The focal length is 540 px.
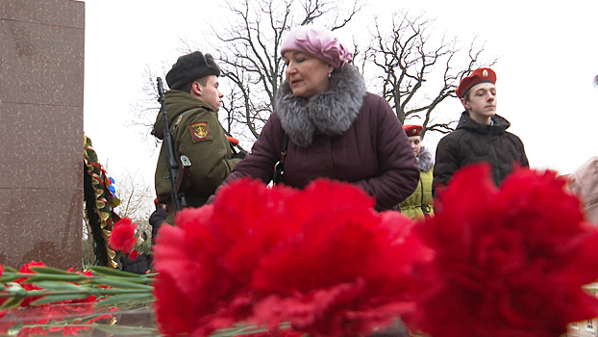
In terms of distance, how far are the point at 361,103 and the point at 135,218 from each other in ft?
41.1

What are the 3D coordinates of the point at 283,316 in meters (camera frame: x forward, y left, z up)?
(0.36, 0.01, -0.10)

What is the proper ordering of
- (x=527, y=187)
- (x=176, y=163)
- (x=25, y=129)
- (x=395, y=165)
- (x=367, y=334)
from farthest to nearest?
(x=25, y=129)
(x=176, y=163)
(x=395, y=165)
(x=367, y=334)
(x=527, y=187)

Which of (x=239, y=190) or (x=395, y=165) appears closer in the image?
(x=239, y=190)

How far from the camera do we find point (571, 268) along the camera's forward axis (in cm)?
32

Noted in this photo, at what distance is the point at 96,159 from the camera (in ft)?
17.4

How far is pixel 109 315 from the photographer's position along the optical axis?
707 mm

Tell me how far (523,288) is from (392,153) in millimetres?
1971

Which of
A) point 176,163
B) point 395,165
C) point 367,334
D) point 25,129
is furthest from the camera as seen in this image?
point 25,129

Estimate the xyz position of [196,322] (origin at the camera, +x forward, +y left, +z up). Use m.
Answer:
(0.41, 0.08, -0.11)

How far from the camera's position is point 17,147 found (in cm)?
470

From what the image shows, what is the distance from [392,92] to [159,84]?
17158 mm

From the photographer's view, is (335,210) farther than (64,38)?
No

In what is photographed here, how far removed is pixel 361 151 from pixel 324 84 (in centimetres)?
34

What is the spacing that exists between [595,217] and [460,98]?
288 cm

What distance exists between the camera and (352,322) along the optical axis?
37 centimetres

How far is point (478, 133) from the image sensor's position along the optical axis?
3.91 m

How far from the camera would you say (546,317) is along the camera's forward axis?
0.32 m

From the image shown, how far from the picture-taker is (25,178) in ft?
15.4

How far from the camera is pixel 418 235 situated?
1.10ft

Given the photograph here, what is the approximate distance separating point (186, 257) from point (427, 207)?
16.1ft

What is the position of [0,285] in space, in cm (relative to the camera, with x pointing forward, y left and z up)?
(53, 29, -11)

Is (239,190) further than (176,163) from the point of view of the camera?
No
